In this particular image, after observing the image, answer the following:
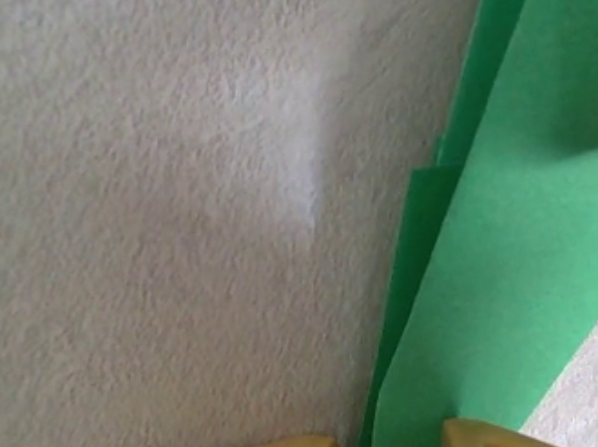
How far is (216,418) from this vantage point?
0.084m

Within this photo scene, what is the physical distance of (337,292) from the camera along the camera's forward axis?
86 mm

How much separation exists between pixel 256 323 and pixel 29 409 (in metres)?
0.025

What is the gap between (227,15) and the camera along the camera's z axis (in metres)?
0.070

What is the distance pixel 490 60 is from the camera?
0.255 feet

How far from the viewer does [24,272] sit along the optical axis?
7.0 centimetres

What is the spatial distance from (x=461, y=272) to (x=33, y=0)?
5.3 cm

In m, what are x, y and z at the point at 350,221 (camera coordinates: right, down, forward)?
(0.006, 0.000, 0.084)

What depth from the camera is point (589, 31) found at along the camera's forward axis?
0.229ft

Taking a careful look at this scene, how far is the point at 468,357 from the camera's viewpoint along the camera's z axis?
0.286 feet

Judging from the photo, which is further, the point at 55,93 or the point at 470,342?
the point at 470,342

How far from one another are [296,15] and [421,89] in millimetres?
18

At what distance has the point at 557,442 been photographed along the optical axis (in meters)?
0.113

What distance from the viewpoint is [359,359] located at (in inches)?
3.56

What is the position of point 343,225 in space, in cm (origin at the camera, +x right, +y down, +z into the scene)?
(0.5, 0.0, 8.3)

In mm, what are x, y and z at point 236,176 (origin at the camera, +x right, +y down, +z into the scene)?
(-6, -5, 76)

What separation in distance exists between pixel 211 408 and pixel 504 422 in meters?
0.041
